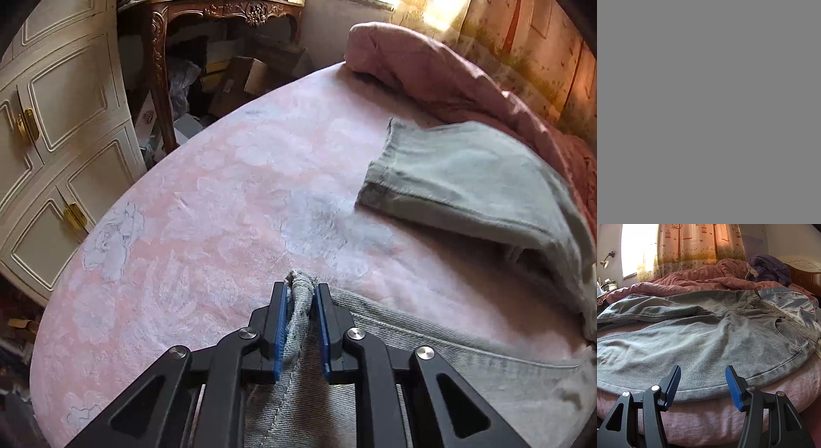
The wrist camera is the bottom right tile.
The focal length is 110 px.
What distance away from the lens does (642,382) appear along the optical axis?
133mm

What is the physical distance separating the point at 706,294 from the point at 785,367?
435 millimetres

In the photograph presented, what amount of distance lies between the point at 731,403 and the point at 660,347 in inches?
7.13

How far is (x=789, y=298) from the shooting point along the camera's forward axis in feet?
1.290

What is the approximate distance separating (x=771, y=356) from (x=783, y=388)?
0.059 metres

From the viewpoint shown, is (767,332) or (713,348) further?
(767,332)

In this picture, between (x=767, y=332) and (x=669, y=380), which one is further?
(x=767, y=332)

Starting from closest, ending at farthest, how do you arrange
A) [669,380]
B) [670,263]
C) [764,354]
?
[669,380] < [764,354] < [670,263]

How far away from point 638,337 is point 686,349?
0.516ft

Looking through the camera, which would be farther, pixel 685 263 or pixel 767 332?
pixel 685 263

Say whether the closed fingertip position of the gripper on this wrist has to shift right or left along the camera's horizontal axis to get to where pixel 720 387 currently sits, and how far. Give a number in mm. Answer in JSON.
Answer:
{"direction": "right", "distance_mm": 21}

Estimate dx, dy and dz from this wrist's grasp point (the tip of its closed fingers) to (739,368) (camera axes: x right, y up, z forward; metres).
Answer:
(0.053, -0.007, 0.026)

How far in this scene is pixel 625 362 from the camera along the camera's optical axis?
6.58 inches

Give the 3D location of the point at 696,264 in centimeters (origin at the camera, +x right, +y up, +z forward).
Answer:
(-14.8, 90.6, 111.3)

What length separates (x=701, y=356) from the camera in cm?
18.4

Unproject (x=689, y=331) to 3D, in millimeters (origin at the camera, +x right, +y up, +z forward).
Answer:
(-48, 11, 256)

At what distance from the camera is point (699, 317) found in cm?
30.0

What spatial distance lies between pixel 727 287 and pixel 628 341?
1.800 ft

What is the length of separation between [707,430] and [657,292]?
2.040 feet

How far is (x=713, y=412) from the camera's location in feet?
0.363

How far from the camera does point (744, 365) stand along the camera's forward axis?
15.6cm

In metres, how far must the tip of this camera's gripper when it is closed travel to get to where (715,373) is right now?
0.030

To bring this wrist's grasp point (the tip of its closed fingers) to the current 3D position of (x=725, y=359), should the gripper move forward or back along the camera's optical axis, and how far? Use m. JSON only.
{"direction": "forward", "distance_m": 0.045}

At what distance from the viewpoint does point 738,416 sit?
0.104 metres

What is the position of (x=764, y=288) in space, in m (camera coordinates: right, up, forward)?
(0.295, 0.255, 0.467)

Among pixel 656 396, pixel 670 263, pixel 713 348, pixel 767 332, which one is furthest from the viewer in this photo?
pixel 670 263

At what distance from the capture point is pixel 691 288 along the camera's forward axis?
1.658 feet
